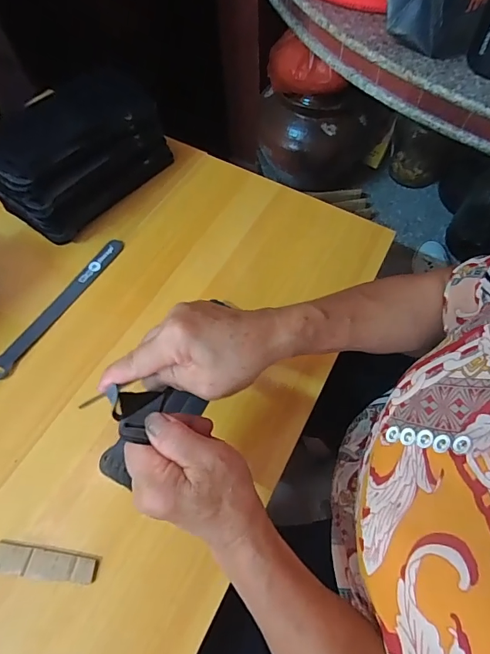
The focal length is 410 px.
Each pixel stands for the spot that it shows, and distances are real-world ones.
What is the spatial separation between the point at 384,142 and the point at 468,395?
118.6 centimetres

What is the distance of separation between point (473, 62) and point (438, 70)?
1.88 inches

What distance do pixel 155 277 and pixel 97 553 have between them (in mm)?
295

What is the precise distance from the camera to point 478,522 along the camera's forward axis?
0.202m

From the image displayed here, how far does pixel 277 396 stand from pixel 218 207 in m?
0.273

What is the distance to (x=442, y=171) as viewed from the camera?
1200 mm

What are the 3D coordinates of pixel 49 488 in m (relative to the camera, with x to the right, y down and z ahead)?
(-0.173, 0.145, 0.404)

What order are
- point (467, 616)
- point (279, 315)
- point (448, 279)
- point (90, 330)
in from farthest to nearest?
point (90, 330) > point (448, 279) > point (279, 315) > point (467, 616)

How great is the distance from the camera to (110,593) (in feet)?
1.186

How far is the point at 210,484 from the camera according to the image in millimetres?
264

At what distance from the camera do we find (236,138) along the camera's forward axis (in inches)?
52.70

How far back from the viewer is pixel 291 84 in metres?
0.904

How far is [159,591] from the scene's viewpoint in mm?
357

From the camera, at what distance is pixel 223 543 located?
0.280m

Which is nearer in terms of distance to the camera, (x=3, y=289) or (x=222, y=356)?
(x=222, y=356)

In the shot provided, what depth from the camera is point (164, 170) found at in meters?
0.578

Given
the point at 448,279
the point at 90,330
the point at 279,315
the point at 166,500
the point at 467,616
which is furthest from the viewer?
the point at 90,330

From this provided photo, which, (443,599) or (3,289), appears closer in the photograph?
(443,599)

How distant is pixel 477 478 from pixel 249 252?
0.355 m

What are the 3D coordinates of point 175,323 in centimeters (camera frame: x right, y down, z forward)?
(-4.4, -0.4, 28.0)

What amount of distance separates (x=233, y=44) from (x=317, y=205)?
756mm

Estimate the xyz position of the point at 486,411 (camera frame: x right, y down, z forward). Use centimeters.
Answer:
(14.2, 4.9, 22.5)
